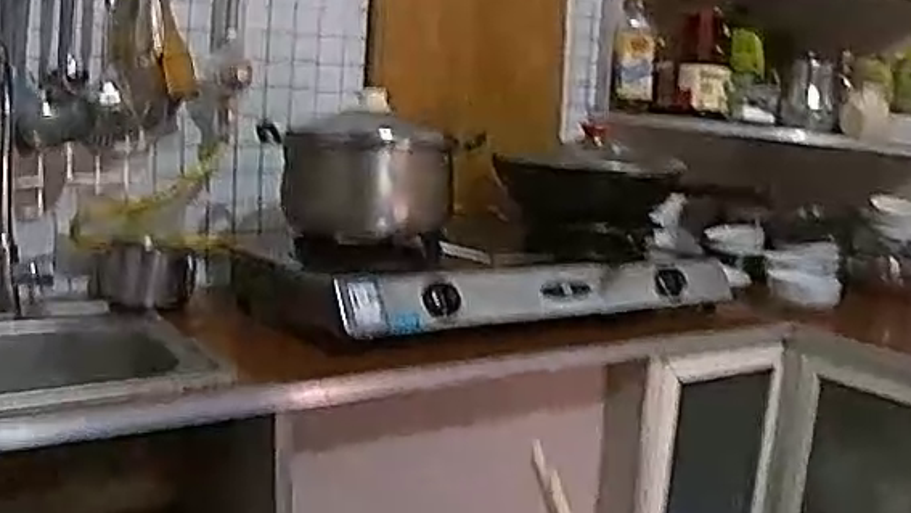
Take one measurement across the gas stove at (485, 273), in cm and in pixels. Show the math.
True size ≈ 74.6 cm
Endpoints: (236, 292), (707, 258)
Apparent size = √((707 − 236)² + (292 − 258)²) = 472 px
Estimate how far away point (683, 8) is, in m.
1.94
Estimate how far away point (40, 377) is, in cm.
104.6
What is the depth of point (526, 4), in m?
1.81
